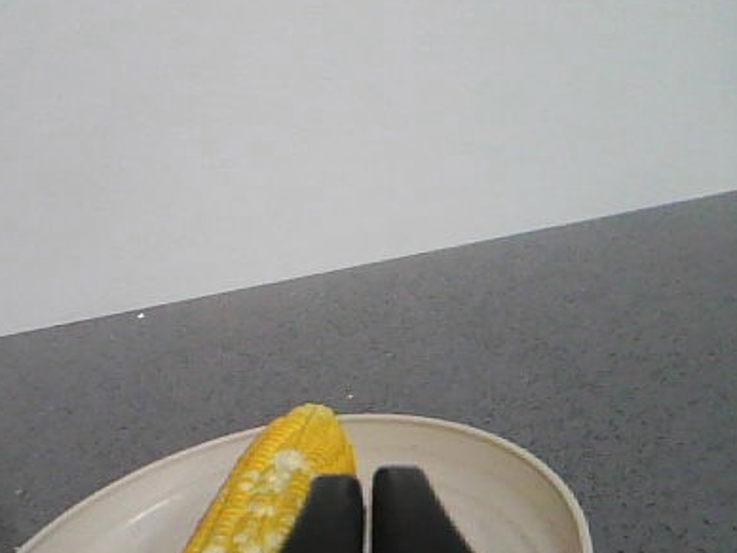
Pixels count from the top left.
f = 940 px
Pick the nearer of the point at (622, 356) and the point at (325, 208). point at (622, 356)
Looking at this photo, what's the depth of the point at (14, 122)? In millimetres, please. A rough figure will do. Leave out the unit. 629
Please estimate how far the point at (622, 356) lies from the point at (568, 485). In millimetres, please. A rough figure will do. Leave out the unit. 115
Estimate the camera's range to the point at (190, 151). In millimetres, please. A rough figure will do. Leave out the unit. 644
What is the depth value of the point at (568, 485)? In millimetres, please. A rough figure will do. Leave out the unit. 337
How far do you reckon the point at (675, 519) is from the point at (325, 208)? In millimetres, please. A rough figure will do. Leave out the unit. 402
